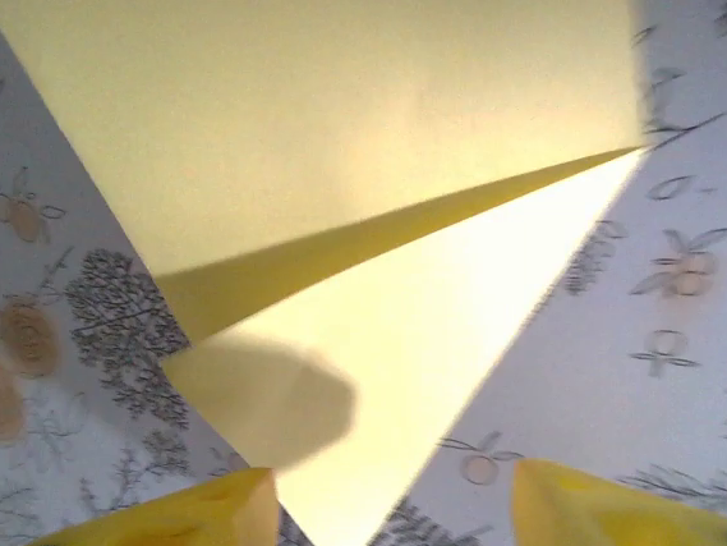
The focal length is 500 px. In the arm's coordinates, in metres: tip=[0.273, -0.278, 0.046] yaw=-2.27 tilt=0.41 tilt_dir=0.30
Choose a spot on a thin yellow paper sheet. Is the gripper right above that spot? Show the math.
Thin yellow paper sheet: pixel (343, 393)
Spot straight below the gripper: (437, 417)
Gap right in the image ≈ -0.023 m
Gap up in the image ≈ 0.004 m
Image right, in the arm's axes = (cos(yaw), sin(yaw)) = (cos(-2.27), sin(-2.27)) = (-0.644, -0.765)
Image up, in the arm's axes = (-sin(yaw), cos(yaw)) = (0.765, -0.644)
Move = gap right × image right + gap up × image up = -0.023 × (-0.644, -0.765) + 0.004 × (0.765, -0.644) = (0.018, 0.015) m
New position = tip + move = (0.273, -0.278) + (0.018, 0.015) = (0.291, -0.263) m
Length of the move = √(0.018² + 0.015²) = 0.023 m
Lined up (within 0.02 m)? 0.023 ≥ 0.02, so no
